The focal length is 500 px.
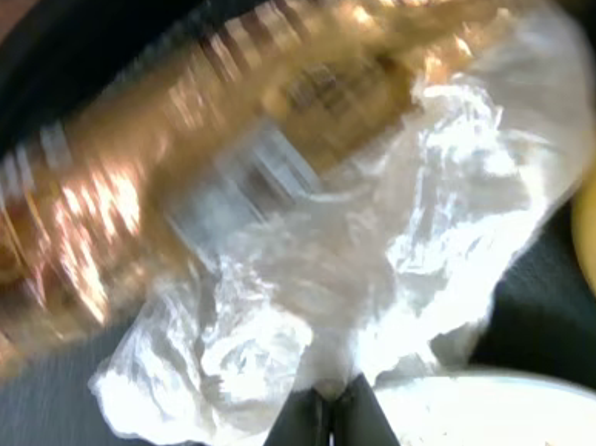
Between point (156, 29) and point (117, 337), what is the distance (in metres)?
0.09

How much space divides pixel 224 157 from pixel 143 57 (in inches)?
1.54

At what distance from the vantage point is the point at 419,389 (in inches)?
5.08

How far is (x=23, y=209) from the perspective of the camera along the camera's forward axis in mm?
114

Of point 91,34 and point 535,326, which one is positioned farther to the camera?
point 535,326

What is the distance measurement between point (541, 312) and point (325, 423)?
10.7cm

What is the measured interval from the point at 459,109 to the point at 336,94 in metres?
0.03

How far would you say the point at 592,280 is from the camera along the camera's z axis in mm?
137

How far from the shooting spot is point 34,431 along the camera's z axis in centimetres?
15.6

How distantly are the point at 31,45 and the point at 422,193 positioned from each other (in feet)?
0.31

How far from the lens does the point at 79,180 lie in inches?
4.47

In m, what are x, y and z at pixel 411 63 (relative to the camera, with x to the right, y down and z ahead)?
(0.025, -0.035, 0.108)

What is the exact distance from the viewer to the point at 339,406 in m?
0.07

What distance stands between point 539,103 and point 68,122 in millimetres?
113

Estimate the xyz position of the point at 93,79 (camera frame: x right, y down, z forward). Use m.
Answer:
(-0.050, -0.035, 0.126)

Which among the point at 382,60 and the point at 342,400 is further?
the point at 382,60

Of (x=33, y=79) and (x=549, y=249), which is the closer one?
(x=33, y=79)

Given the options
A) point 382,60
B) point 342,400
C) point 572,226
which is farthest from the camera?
point 572,226

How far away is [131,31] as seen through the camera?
0.12 metres

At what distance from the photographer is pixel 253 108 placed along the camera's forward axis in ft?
0.36

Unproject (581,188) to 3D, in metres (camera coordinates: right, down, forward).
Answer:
(0.075, -0.009, 0.126)

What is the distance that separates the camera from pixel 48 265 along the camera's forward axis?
0.11 meters

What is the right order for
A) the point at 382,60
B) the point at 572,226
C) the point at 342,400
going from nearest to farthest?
the point at 342,400
the point at 382,60
the point at 572,226
